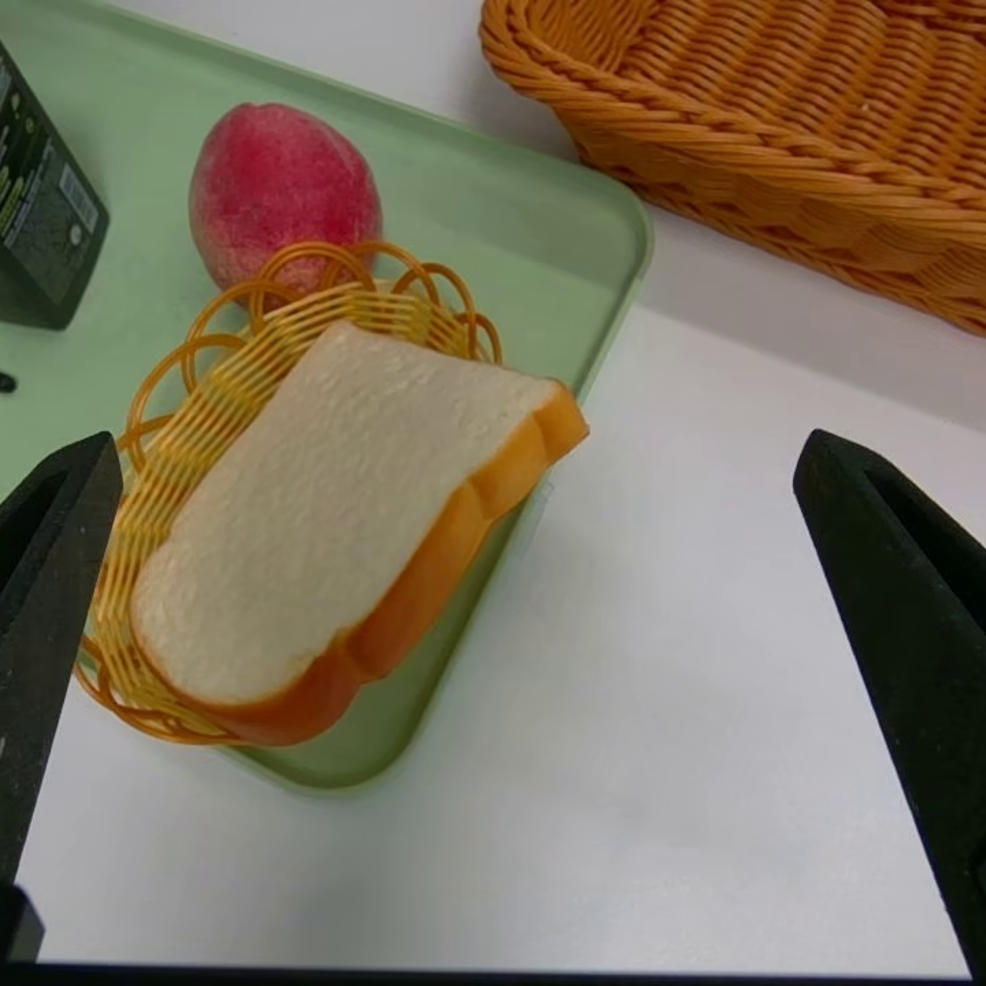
(1) Which is larger in real life: the bread slice or the peach?
Solution: bread slice
(2) If the small yellow wicker dish located at (416, 306) had to go to where the bread slice located at (404, 440) is, what would the move be in the camera's left/right, up/down and forward/back directions? I need it in cm.
Solution: left: 0.6, then down: 5.1, then back: 5.5
(3) Vertical direction only, in the image: which way is the bread slice from the peach, up or down?
Solution: down
